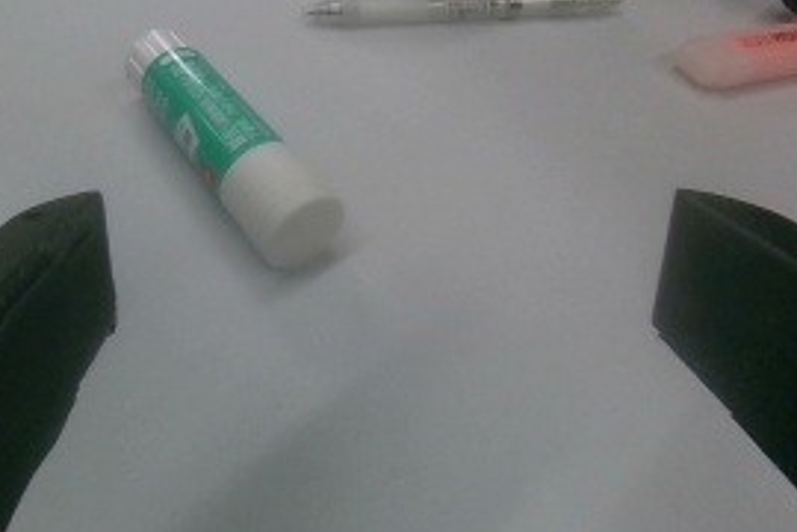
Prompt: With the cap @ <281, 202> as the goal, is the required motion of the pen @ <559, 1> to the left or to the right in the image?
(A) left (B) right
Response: (A)

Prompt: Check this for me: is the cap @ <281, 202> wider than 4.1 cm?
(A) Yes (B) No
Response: (B)

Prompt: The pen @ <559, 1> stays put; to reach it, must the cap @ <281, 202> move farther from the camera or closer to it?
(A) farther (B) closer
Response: (A)

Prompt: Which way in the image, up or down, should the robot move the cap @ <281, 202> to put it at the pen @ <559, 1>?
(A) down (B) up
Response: (B)

